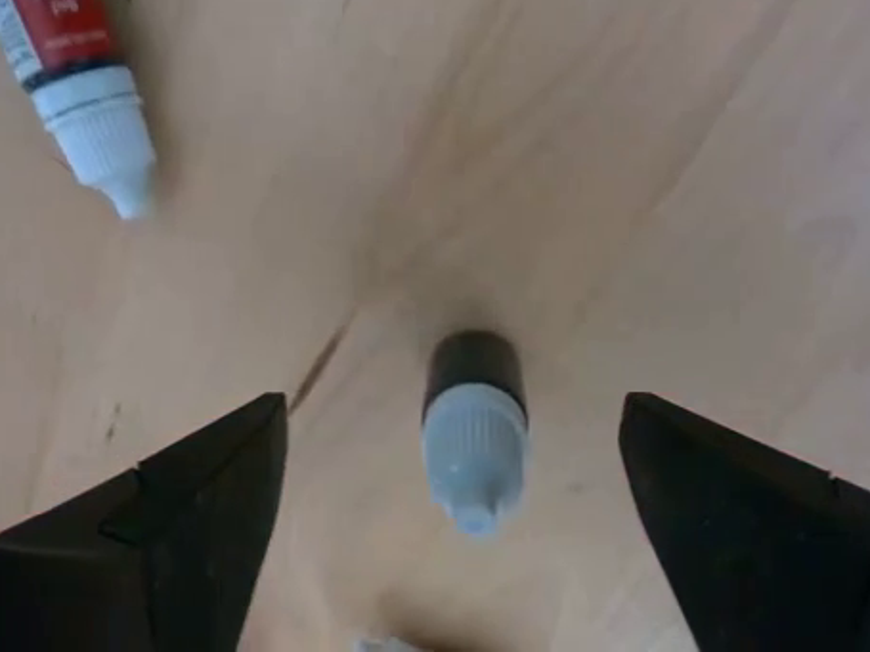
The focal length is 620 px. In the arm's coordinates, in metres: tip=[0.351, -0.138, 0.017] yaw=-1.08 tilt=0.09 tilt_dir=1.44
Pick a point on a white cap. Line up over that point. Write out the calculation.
White cap: pixel (473, 429)
Going straight down, the gripper lands at: (435, 422)
Error right in the image ≈ 0.005 m
Error up in the image ≈ 0.004 m
Image right, in the arm's axes = (cos(yaw), sin(yaw)) = (cos(-1.08), sin(-1.08)) = (0.471, -0.882)
Image up, in the arm's axes = (-sin(yaw), cos(yaw)) = (0.882, 0.471)
Move = error right × image right + error up × image up = 0.005 × (0.471, -0.882) + 0.004 × (0.882, 0.471) = (0.006, -0.003) m
Goal = tip + move = (0.351, -0.138) + (0.006, -0.003) = (0.357, -0.141) m
Length of the move = √(0.006² + (-0.003)²) = 0.007 m
Lined up to begin with (within 0.02 m)? 0.007 < 0.02, so yes
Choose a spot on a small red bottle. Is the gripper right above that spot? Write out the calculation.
Small red bottle: pixel (58, 43)
Going straight down, the gripper lands at: (435, 422)
Error right in the image ≈ -0.064 m
Error up in the image ≈ 0.063 m
Image right, in the arm's axes = (cos(yaw), sin(yaw)) = (cos(-1.08), sin(-1.08)) = (0.471, -0.882)
Image up, in the arm's axes = (-sin(yaw), cos(yaw)) = (0.882, 0.471)
Move = error right × image right + error up × image up = -0.064 × (0.471, -0.882) + 0.063 × (0.882, 0.471) = (0.025, 0.086) m
Goal = tip + move = (0.351, -0.138) + (0.025, 0.086) = (0.376, -0.052) m
Length of the move = √(0.025² + 0.086²) = 0.090 m
Lined up (within 0.02 m)? 0.090 ≥ 0.02, so no
